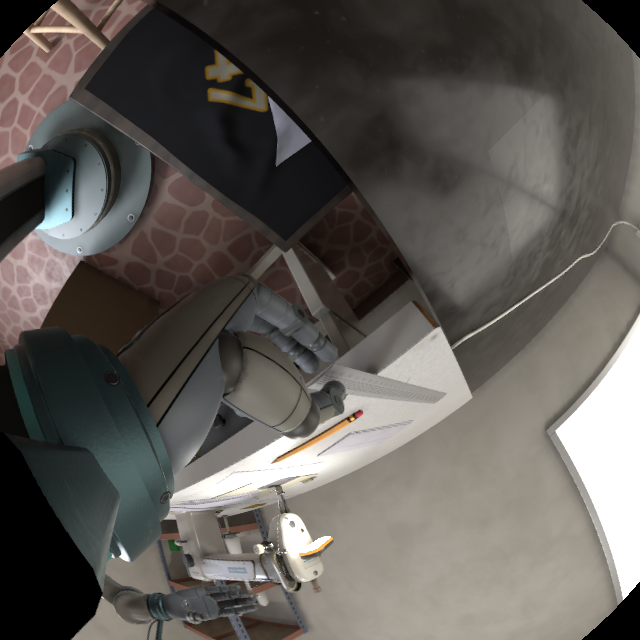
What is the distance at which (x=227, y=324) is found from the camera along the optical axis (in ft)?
0.282

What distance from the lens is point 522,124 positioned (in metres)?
0.117

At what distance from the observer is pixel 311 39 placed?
6.3 centimetres

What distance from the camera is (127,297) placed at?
0.729 m

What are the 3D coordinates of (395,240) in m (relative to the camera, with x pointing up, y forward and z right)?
(0.059, 0.171, 0.056)

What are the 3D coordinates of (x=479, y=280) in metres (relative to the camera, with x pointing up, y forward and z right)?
(0.047, 0.255, 0.192)

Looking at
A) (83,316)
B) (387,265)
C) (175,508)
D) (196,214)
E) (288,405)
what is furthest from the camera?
(387,265)

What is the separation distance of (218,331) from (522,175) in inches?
11.40

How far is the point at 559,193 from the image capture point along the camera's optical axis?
0.641 ft

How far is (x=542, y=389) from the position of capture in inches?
25.14

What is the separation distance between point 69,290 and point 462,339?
104.7cm

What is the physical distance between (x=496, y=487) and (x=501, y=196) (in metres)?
0.969

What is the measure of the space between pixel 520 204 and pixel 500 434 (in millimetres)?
866

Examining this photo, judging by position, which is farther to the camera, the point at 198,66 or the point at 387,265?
the point at 387,265

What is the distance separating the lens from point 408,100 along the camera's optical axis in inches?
3.85

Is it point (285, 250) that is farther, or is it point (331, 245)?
point (331, 245)

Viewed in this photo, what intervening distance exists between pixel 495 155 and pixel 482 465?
3.203 feet

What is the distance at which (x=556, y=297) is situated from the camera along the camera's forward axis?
19.95 inches

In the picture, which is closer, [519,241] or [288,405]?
[288,405]

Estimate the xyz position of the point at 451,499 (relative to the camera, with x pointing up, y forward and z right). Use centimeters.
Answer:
(-68.3, 68.2, 50.1)

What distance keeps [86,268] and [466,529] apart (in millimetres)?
1705

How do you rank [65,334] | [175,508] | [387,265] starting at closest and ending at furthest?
[65,334] < [175,508] < [387,265]

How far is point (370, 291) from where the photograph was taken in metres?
1.282
